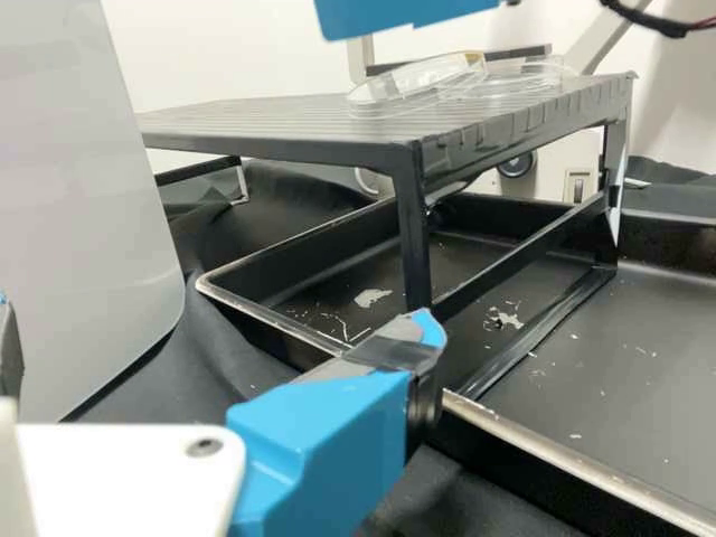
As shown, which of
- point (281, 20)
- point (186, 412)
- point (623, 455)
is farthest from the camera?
point (281, 20)

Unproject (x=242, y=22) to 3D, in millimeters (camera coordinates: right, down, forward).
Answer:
(-221, -484, 989)

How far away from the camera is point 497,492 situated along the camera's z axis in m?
0.23

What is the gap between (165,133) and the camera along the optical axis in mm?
377

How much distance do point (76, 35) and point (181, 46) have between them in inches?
28.25

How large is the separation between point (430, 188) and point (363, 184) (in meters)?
0.47

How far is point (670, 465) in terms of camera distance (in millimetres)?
234

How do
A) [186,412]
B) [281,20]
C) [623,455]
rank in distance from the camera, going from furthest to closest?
[281,20] → [186,412] → [623,455]

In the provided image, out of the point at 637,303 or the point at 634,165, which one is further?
the point at 634,165

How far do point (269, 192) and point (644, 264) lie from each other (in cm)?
53.3

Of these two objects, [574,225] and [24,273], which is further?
[574,225]

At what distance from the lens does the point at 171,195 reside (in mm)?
747

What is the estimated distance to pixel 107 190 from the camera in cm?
32.8

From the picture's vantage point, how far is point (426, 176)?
0.700ft

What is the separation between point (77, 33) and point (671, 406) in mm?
396

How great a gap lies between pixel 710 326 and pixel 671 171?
13.52 inches

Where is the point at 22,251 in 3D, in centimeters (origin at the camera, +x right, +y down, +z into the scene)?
(-18.2, -1.1, 27.9)

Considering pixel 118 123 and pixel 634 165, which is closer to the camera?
pixel 118 123

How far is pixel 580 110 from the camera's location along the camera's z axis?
30.7 cm

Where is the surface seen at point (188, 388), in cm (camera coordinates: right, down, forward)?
(-10.8, 7.7, 32.6)

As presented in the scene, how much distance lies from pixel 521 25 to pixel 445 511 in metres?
0.73

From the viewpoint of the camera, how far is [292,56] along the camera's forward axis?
1042 millimetres

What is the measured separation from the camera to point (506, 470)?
21.7 centimetres
